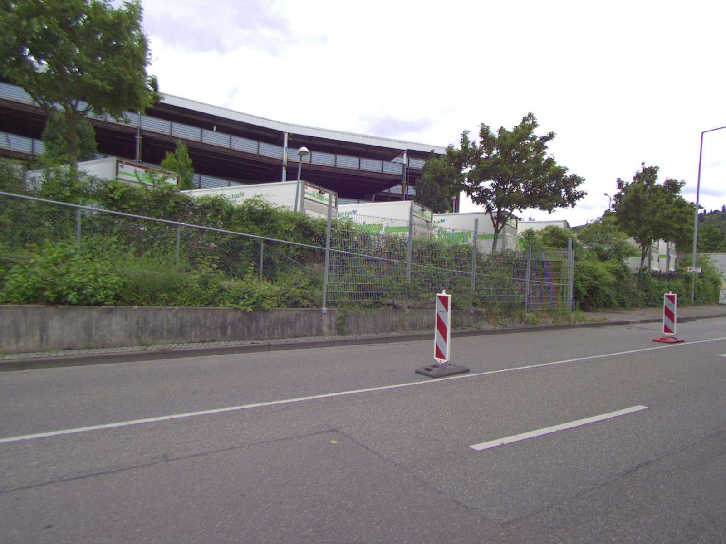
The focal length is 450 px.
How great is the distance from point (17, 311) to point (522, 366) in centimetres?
844

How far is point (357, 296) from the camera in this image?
437 inches

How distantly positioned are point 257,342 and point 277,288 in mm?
1760

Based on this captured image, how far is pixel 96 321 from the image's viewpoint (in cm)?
787

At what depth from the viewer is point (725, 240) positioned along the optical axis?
6834 centimetres

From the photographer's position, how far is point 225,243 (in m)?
12.7

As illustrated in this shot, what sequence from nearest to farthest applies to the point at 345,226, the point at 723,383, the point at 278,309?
the point at 723,383
the point at 278,309
the point at 345,226

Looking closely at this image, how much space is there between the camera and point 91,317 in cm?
781

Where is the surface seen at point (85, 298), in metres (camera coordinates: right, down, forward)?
(-4.98, 0.45, 7.99)

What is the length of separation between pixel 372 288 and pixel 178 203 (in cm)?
572

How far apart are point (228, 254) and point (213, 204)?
4.53 feet

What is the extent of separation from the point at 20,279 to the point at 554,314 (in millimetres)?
14621

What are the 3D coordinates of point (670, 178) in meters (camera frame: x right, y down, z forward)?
(18.42, -5.36, 26.92)

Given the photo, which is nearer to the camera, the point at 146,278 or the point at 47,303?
the point at 47,303

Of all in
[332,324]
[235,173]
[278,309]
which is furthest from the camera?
[235,173]

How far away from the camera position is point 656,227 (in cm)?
2664

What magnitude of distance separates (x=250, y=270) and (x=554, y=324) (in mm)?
10106

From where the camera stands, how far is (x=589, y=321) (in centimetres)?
1612

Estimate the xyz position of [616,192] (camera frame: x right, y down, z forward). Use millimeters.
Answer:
(16377, -4947, 29026)

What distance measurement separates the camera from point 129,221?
11.6m

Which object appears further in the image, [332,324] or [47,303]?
[332,324]

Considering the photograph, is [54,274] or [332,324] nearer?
[54,274]

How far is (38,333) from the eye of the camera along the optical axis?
291 inches
